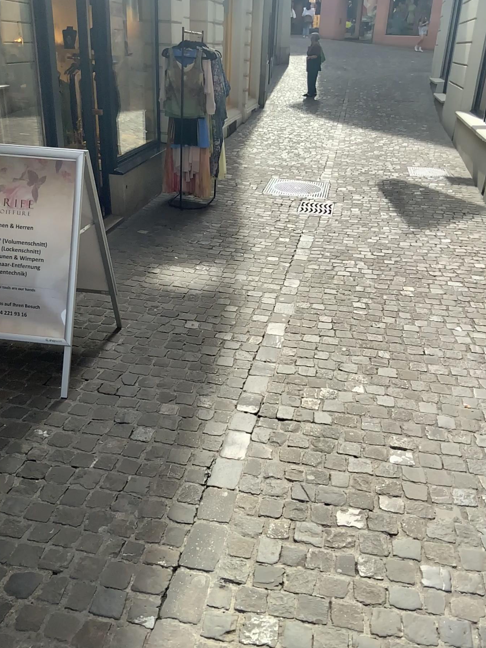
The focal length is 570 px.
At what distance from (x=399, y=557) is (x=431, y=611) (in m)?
0.21

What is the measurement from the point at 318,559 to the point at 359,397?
1072mm

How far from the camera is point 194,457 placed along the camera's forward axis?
7.91ft

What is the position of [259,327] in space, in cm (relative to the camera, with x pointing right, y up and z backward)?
(10, -2, -357)

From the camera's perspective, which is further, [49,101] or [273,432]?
[49,101]

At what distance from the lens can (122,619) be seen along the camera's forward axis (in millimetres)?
1707

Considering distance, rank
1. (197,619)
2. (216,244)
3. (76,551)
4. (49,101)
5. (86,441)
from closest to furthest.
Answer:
(197,619) → (76,551) → (86,441) → (49,101) → (216,244)

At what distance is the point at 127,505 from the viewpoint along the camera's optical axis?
213 centimetres

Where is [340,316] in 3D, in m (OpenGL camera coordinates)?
(0.64, 0.05, -3.77)

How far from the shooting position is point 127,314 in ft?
12.0

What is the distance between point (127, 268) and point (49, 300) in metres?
1.70

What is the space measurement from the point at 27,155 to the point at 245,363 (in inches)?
59.6

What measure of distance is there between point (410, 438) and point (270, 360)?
0.92m

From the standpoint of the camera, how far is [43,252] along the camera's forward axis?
2695mm

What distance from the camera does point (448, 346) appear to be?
11.3 feet

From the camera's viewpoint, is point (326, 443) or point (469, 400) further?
point (469, 400)

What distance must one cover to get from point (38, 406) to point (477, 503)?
1932 mm

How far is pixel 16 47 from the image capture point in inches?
150

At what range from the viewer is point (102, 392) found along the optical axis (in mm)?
2820

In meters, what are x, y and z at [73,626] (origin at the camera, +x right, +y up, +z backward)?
(-0.49, -0.87, -1.67)

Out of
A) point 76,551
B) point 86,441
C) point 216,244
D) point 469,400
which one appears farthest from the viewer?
point 216,244

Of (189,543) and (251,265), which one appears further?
(251,265)

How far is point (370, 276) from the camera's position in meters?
4.47
